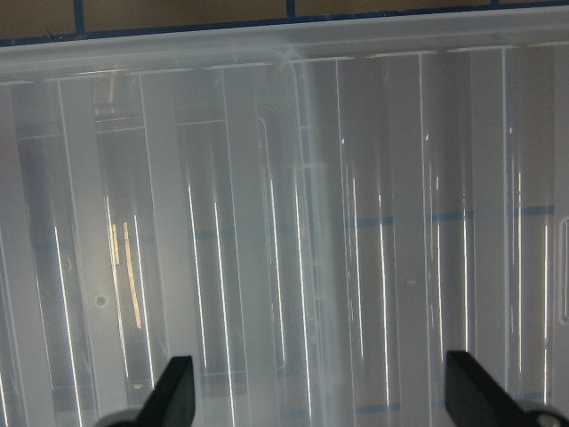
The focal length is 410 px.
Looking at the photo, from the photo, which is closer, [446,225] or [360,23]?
[360,23]

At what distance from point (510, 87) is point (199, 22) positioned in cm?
37.1

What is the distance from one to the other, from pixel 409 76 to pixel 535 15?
19.6 cm

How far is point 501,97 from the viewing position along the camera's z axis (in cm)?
48.8

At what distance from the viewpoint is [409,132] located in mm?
492

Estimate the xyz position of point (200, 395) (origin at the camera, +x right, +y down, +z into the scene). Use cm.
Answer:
(-10.7, 22.7, 51.5)

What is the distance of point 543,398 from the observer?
0.53 metres

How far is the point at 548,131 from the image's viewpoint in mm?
494

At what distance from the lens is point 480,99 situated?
48.8 centimetres

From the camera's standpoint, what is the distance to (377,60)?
1.580ft

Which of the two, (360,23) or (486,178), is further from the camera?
(486,178)

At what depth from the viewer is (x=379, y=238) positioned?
1.657ft

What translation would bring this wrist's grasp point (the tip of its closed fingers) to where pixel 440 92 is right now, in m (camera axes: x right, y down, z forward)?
(0.170, -0.201, 0.327)

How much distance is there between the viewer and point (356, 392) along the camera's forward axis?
0.53m

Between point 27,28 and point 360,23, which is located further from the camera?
point 27,28

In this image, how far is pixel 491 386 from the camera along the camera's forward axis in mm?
118

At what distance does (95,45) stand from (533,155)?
482mm

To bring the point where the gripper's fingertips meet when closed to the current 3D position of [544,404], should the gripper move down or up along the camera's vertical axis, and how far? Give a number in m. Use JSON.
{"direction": "down", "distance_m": 0.188}

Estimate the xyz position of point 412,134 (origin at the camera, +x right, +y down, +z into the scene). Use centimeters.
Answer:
(14.9, -9.4, 49.2)

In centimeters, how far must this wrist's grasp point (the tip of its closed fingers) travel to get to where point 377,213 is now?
36.0

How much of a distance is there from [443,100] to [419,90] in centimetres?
3.1

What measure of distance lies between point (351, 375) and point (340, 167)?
0.26 meters

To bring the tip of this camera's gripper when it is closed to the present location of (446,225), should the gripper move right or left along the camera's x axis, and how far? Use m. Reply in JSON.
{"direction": "right", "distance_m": 0.184}

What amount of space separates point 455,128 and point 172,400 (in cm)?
46.7

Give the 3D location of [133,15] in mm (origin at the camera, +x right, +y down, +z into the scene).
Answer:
(-174, -226, 471)
